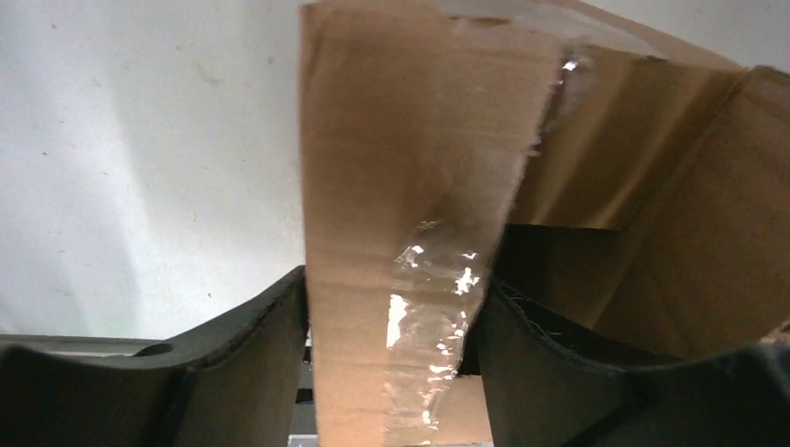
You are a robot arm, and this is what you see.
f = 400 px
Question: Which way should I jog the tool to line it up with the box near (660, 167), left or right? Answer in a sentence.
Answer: With the gripper as reference, the box near (660, 167) sits to the right.

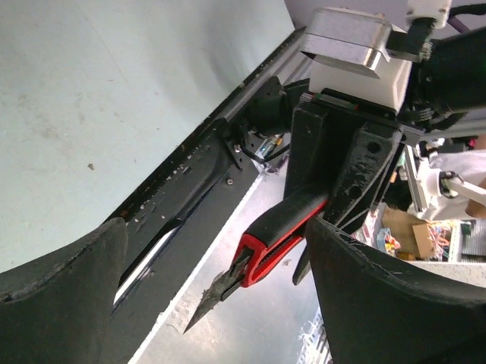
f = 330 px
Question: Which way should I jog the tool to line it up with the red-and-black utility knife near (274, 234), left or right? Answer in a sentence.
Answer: With the gripper as reference, the red-and-black utility knife near (274, 234) sits to the right.

